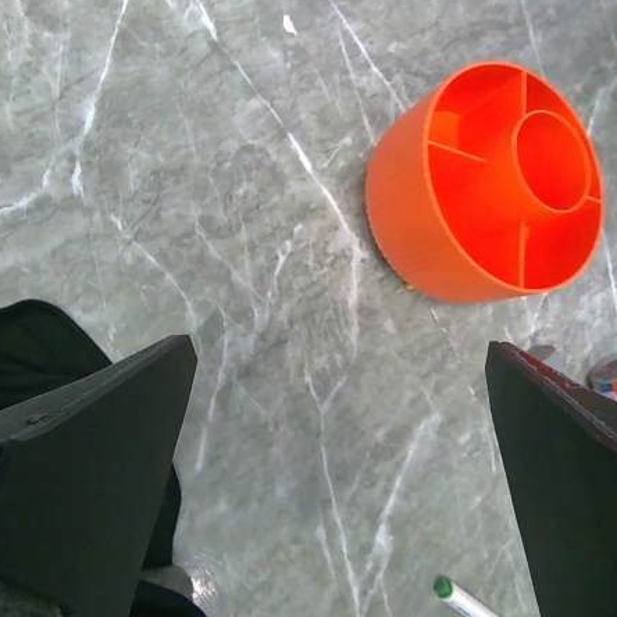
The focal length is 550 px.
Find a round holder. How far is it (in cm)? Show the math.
Position in the image: (487, 210)
Endpoints: (464, 68), (500, 298)
Size in pixels = √((500 - 464)² + (298 - 68)²) = 233 px
Physical size ≈ 14.6 cm
Depth = focal length × physical size / size in pixels = 550 × 14.6 / 233 = 34.5 cm
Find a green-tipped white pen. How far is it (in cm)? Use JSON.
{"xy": [442, 582], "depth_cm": 36.5}
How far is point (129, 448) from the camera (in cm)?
10.9
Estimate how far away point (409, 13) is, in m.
0.447
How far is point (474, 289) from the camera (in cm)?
32.9
